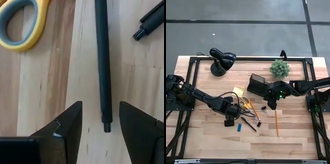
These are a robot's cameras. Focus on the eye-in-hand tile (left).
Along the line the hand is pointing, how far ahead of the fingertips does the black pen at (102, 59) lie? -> 0.024 m
